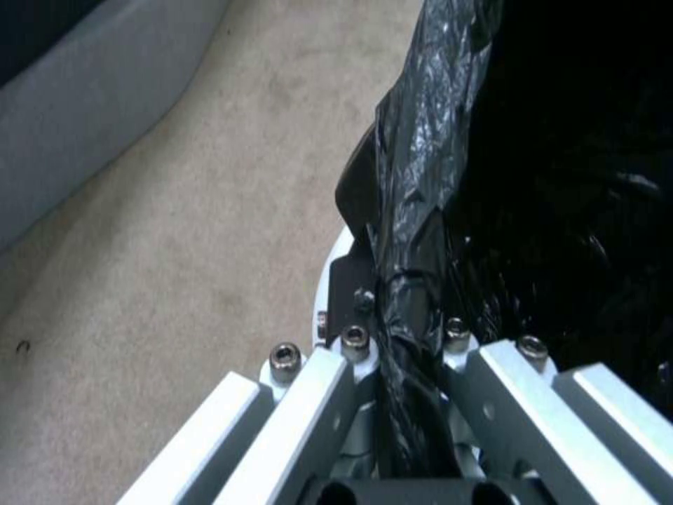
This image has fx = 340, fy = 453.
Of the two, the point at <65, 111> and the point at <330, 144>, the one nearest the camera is the point at <65, 111>.
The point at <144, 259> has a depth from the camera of 56 cm.
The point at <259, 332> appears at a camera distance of 51 cm.
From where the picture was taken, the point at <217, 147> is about 69 cm away.
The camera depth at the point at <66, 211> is 59 cm.
